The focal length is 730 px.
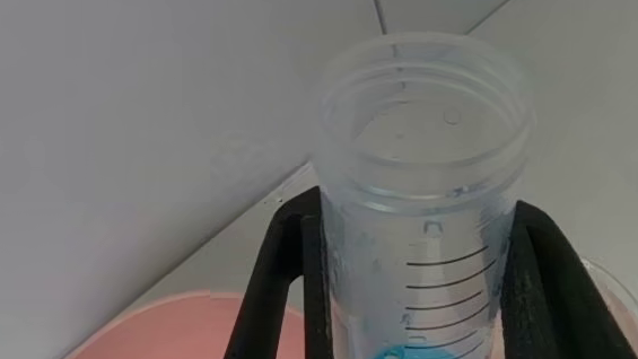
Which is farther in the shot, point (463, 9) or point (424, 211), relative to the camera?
point (463, 9)

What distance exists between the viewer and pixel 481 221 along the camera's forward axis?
0.355ft

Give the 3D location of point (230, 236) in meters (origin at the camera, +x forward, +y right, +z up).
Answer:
(0.407, -0.048, -0.032)

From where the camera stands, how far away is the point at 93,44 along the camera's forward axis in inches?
12.01

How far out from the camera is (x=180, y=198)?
0.38m

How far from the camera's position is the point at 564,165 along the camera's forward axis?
380mm

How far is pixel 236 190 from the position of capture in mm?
405

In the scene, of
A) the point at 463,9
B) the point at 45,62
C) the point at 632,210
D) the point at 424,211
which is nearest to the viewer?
the point at 424,211

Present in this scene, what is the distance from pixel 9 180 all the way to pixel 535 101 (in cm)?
27.4

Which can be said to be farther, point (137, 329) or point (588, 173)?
point (588, 173)

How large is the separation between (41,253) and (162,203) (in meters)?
0.06

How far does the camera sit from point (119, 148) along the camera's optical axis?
0.34 m

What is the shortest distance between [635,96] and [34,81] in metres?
0.30

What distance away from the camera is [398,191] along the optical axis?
4.07 inches

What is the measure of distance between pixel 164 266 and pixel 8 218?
98 millimetres

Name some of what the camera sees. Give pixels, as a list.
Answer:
- container [631,321]

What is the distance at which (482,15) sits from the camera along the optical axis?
45.4 centimetres

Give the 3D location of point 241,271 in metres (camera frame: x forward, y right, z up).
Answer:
(0.392, -0.041, -0.050)
